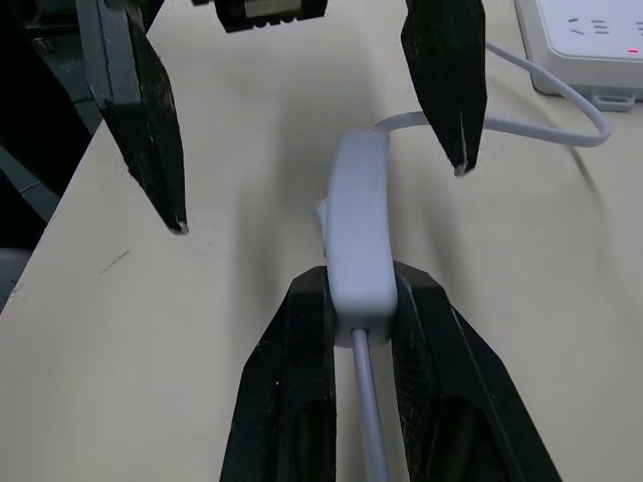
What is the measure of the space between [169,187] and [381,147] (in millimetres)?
52

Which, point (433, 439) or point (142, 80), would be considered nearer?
point (433, 439)

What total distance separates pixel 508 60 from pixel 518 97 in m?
0.034

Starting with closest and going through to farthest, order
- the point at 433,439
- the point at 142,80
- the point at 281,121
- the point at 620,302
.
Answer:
the point at 433,439 → the point at 142,80 → the point at 620,302 → the point at 281,121

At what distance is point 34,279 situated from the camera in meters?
0.180

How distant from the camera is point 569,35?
0.779ft

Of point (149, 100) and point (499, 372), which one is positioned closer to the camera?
point (499, 372)

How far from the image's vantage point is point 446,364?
0.206ft

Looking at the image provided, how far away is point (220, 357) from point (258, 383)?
0.104 metres

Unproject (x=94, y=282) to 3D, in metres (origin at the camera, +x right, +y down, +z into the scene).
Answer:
(-0.101, 0.019, 0.179)

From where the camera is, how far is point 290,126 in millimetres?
233

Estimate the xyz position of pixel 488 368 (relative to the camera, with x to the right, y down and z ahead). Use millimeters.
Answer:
(28, 21, 64)

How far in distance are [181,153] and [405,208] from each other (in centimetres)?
12.7

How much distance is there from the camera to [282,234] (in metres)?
0.192

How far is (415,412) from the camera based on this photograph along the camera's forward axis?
0.220ft

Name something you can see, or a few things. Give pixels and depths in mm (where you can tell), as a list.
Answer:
- small white switch (358, 231): 85 mm
- thin white cord (368, 422)

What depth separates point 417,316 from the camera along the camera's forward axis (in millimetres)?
71

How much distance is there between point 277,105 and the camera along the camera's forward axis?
0.243 metres
